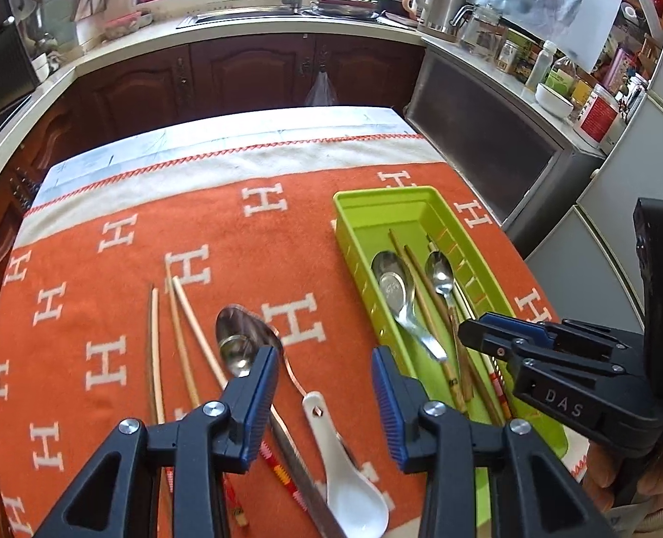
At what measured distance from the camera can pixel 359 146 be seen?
40.5 cm

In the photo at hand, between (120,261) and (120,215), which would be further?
(120,215)

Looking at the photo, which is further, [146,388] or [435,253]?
[435,253]

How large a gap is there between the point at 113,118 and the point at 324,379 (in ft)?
3.066

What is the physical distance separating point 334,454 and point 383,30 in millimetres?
1034

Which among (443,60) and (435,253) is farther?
(443,60)

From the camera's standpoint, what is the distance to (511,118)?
1.860ft

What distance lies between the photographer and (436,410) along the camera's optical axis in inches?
2.96

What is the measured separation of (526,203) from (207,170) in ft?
2.277

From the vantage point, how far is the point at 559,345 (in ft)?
0.498

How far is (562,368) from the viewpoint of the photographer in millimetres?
99

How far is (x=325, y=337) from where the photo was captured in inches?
9.39

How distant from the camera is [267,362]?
0.354 ft

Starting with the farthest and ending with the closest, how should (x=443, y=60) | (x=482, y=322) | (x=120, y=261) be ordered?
1. (x=443, y=60)
2. (x=120, y=261)
3. (x=482, y=322)

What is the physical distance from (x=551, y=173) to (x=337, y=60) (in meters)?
0.697

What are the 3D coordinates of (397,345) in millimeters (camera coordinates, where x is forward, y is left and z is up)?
(196, -46, -53)

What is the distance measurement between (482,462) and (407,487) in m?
0.160

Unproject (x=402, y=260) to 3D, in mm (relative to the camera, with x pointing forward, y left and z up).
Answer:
(271, -67, 8)

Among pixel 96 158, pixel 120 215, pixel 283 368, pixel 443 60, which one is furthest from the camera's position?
pixel 443 60

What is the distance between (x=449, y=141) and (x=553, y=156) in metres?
0.373

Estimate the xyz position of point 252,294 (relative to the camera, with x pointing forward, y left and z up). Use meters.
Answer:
(0.251, 0.070, -0.022)

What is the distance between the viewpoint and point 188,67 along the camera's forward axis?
0.608 metres

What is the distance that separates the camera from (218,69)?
658 millimetres
